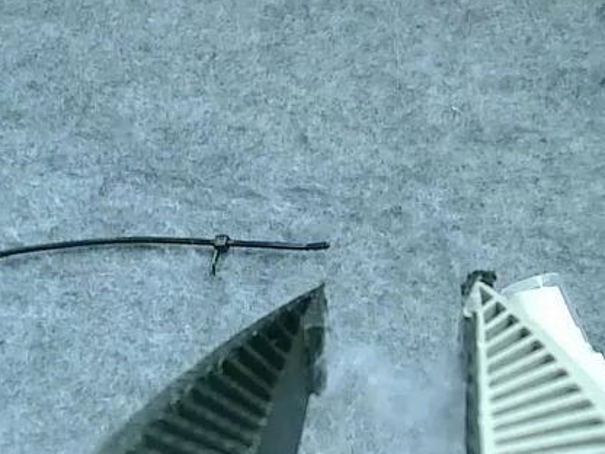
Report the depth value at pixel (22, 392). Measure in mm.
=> 210 mm
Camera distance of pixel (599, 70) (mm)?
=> 209 mm
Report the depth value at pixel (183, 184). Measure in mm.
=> 222 mm
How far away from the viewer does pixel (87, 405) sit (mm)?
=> 206 mm
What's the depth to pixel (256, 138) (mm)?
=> 223 mm
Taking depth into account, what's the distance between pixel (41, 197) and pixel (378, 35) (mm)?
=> 128 mm
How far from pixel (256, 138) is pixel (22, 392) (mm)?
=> 108 mm
